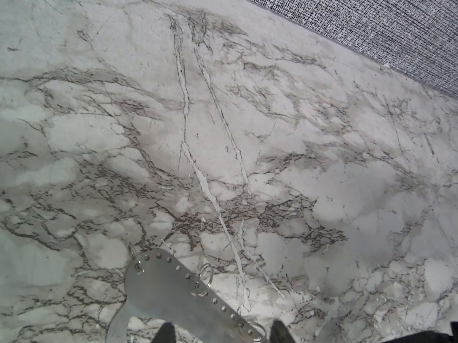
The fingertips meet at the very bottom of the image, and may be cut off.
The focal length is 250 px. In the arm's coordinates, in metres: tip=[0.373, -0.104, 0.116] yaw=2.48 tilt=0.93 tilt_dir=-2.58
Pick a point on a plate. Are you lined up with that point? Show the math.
Plate: pixel (163, 296)
Where the gripper would land, going straight down: (158, 320)
Gap right in the picture ≈ 0.003 m
Gap up in the picture ≈ 0.016 m
Picture right, in the arm's axes = (cos(yaw), sin(yaw)) = (cos(2.48), sin(2.48)) = (-0.789, 0.614)
Picture up, in the arm's axes = (-sin(yaw), cos(yaw)) = (-0.614, -0.789)
Move = gap right · picture right + gap up · picture up = 0.003 · (-0.789, 0.614) + 0.016 · (-0.614, -0.789) = (-0.012, -0.011) m
New position = tip + move = (0.373, -0.104) + (-0.012, -0.011) = (0.361, -0.115) m
Length of the move = √((-0.012)² + (-0.011)²) = 0.016 m
Lined up (within 0.02 m)? 0.016 < 0.02, so yes
